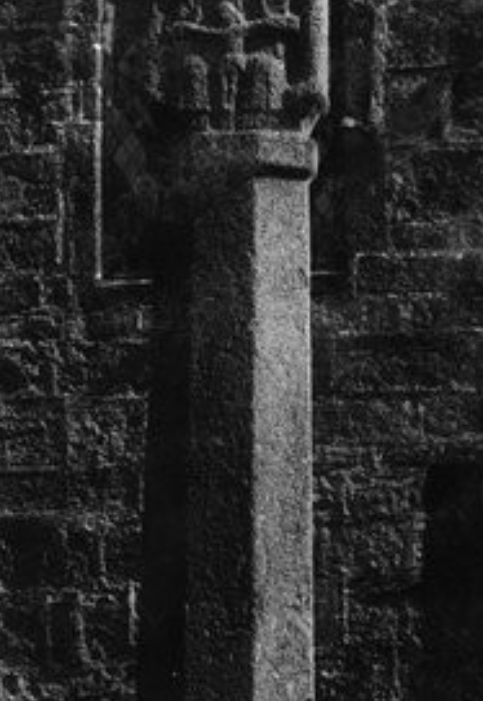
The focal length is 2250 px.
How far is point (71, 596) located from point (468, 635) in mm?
1479

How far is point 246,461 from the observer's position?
4947mm

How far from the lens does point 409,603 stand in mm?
8079

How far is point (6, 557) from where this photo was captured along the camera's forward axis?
8417 millimetres

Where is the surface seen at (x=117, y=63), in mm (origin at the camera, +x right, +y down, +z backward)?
(-490, -1133, -8855)

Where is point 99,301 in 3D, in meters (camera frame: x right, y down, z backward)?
(-0.54, -0.19, -8.54)

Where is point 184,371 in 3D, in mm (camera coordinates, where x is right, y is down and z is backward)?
(-126, 46, -5002)

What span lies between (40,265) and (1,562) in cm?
114

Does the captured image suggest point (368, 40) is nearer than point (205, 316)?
No

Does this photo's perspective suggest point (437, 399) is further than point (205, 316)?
Yes

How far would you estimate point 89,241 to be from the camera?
28.3 feet

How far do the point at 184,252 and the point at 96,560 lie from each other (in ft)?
11.4

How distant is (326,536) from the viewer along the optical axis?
8.15 meters

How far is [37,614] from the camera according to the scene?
8.37 metres

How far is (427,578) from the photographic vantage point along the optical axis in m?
8.09

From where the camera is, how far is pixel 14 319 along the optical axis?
856cm

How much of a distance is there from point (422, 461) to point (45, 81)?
210 centimetres

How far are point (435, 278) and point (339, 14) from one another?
43.6 inches

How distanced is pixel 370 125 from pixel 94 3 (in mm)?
1225

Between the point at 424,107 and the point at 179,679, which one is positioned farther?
the point at 424,107

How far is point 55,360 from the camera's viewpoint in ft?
27.9
